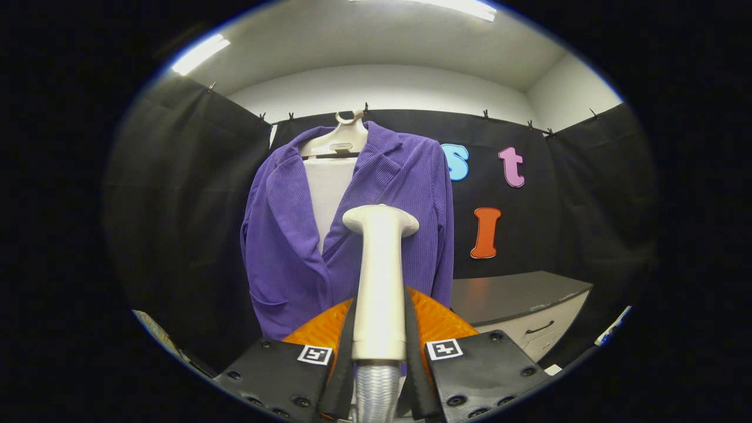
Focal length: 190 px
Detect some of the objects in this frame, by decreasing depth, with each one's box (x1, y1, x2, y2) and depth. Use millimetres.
1. blue letter: [441, 144, 469, 181], 1001 mm
2. orange letter: [471, 207, 502, 259], 968 mm
3. pink letter: [499, 147, 525, 188], 957 mm
4. white clothes hanger: [300, 110, 368, 157], 382 mm
5. purple corduroy jacket: [240, 122, 454, 340], 320 mm

